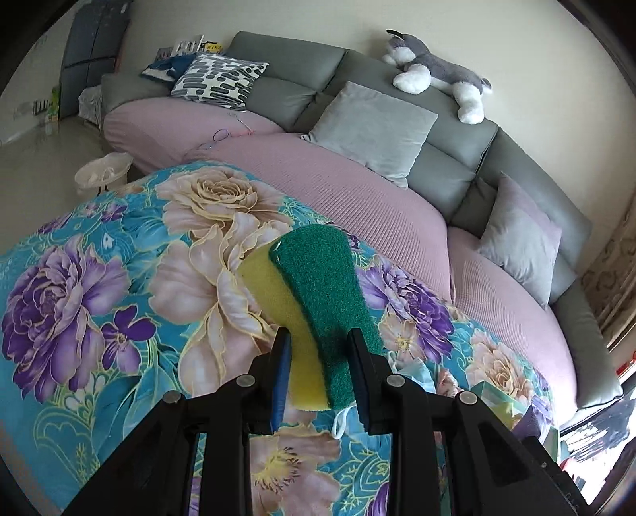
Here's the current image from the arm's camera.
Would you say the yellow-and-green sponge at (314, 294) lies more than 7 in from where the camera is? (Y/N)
N
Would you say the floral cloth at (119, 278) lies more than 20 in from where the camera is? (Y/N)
N
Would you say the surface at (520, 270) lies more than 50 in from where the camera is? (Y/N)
N
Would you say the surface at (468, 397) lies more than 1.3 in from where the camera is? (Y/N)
Y
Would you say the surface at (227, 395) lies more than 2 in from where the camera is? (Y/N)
Y
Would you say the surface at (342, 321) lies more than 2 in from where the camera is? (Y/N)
Y
